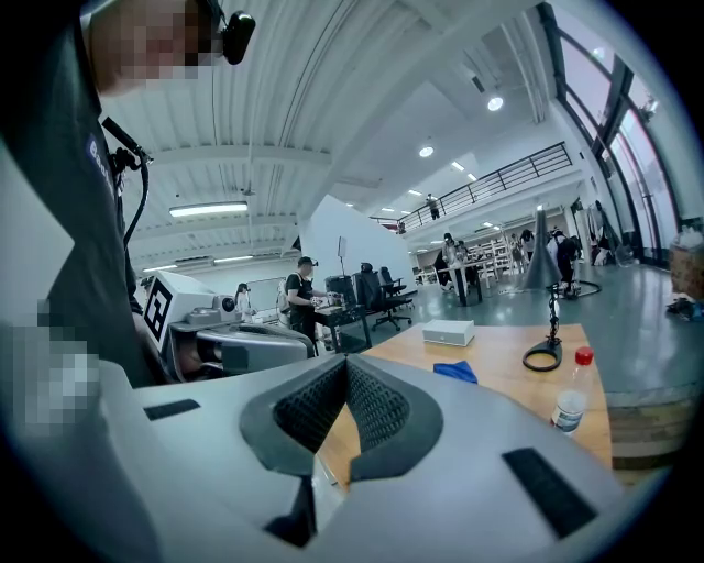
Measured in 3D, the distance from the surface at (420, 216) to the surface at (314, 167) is 4.31 meters.
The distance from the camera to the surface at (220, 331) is 0.14 meters.
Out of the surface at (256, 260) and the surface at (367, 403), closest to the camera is the surface at (367, 403).
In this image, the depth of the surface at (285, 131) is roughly 1.43 meters.
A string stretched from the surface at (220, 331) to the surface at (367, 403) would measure 0.15 meters.
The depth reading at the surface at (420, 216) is 5.26 meters.
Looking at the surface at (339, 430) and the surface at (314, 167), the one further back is the surface at (314, 167).
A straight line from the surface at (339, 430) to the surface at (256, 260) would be 4.95 meters long.
